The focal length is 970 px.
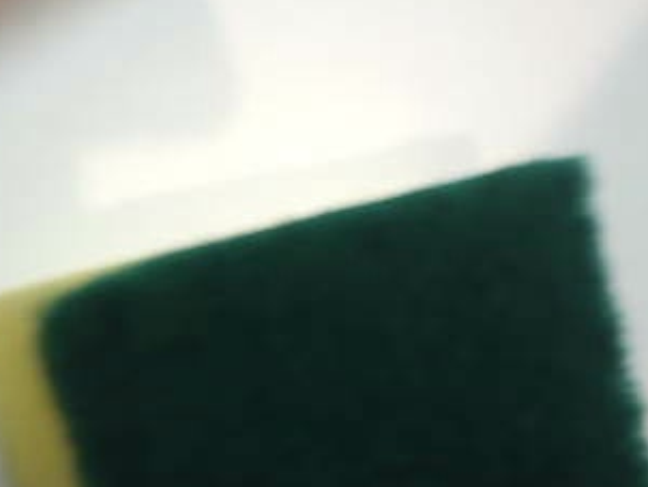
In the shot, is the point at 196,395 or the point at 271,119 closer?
the point at 196,395

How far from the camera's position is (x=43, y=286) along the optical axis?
106 mm

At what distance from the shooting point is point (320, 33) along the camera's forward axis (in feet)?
0.429

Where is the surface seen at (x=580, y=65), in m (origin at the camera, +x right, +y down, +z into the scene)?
(0.041, -0.028, 0.156)

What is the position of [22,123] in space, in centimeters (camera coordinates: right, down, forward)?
(-3.3, -1.3, 10.9)

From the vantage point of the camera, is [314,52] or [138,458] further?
[314,52]

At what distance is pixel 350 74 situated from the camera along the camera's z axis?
0.434 feet

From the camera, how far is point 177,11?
0.120 m

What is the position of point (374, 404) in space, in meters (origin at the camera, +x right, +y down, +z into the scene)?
(0.005, 0.016, 0.094)

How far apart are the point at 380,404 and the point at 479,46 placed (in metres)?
0.070

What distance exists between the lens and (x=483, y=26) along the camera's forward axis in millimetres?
146

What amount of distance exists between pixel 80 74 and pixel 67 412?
40 millimetres

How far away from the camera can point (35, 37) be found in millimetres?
111

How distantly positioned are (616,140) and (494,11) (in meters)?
0.030

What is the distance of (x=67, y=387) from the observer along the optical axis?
0.313 ft

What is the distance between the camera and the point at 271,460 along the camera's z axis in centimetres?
9.1

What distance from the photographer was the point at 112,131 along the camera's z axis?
0.114 m

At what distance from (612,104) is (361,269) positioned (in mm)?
78

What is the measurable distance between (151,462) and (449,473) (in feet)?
0.095
